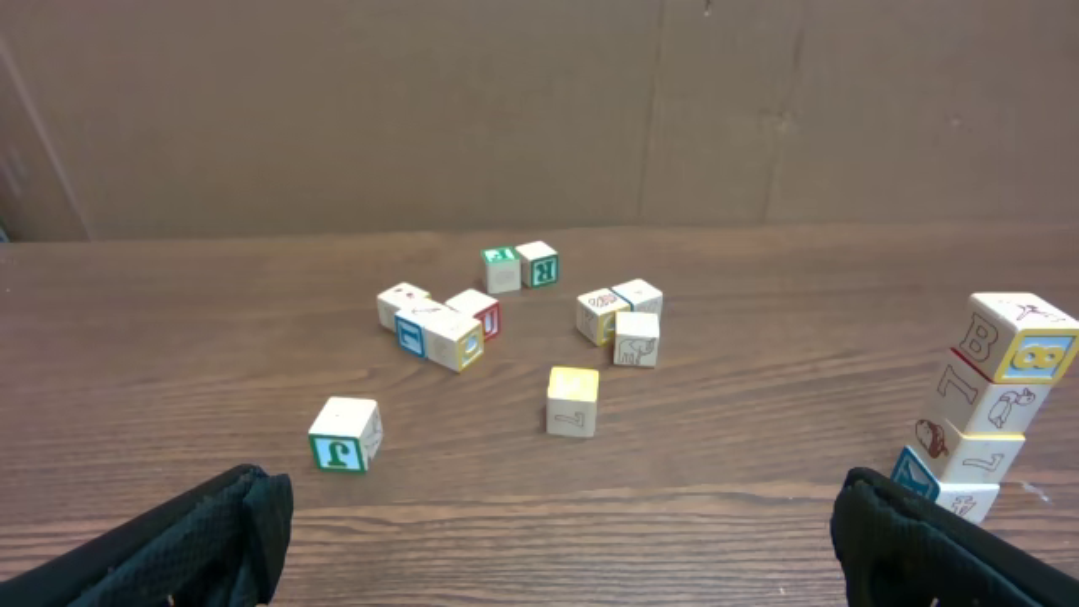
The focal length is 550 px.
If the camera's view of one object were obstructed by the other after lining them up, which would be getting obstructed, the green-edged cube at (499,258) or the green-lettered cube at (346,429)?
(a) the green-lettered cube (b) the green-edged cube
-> b
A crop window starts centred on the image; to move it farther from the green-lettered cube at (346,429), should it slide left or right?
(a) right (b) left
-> a
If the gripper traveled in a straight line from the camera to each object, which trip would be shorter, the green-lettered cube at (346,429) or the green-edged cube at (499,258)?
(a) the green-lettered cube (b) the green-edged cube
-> a
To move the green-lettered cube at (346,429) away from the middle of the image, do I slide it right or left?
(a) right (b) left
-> b
